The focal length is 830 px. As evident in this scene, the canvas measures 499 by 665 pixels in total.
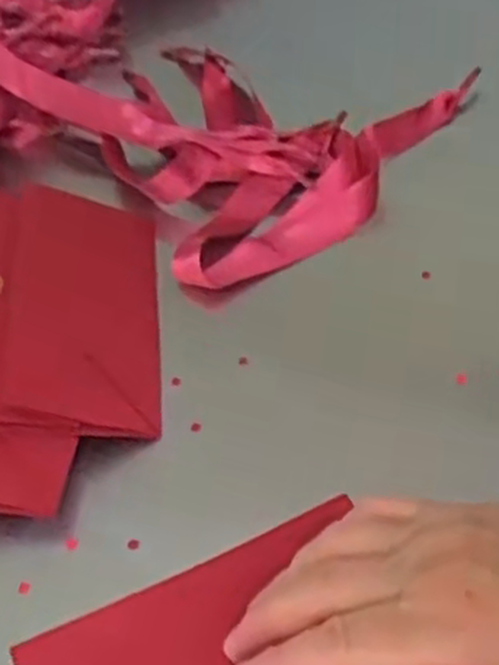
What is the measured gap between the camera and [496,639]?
10.01 inches

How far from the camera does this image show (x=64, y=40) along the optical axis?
1.863ft

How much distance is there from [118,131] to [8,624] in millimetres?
279

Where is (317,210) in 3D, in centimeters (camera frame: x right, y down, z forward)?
(3.7, -6.4, 43.9)

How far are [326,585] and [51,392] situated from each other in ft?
0.499

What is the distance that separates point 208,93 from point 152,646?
1.131 feet

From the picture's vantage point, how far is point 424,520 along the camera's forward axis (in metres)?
0.301

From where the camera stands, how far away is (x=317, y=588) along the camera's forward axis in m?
0.282

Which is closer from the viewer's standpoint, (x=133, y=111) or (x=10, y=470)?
(x=10, y=470)

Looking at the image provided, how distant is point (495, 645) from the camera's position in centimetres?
25.4

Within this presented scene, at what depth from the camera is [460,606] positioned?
0.260 metres

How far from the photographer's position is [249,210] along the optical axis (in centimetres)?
46.1

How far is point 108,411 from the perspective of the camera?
1.204 feet

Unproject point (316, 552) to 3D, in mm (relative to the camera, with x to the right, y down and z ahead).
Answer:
(24, 78, 294)

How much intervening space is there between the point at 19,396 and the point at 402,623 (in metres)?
0.188

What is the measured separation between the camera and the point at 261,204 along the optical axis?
0.461 metres

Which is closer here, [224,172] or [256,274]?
[256,274]

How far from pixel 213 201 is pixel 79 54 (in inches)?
6.62

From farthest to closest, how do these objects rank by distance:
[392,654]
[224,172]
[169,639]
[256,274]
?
[224,172] → [256,274] → [169,639] → [392,654]

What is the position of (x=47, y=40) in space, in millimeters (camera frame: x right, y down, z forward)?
(-133, -194, 566)

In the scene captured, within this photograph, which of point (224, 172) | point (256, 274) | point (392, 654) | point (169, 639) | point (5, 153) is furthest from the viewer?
point (5, 153)

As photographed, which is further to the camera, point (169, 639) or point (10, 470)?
point (10, 470)

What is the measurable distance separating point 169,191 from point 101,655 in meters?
0.253
